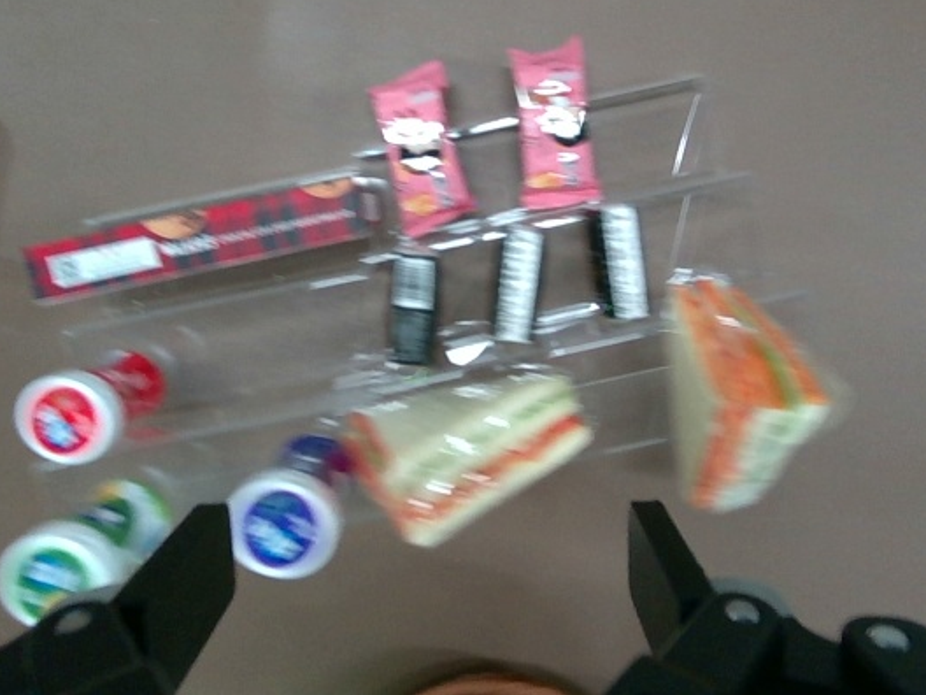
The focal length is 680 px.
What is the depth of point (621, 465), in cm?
59.1
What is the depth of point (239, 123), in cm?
56.5
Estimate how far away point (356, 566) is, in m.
0.60
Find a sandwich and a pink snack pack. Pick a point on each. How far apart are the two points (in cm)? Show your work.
Sandwich: pixel (439, 455), depth ≈ 34.6 cm
Pink snack pack: pixel (551, 90), depth ≈ 50.0 cm
Gap across the image ≈ 24.1 cm
Depth gap = 50.0 - 34.6 = 15.4 cm
Total distance = sqrt(gap across the image^2 + depth gap^2) = sqrt(24.1^2 + 15.4^2) = 28.6 cm
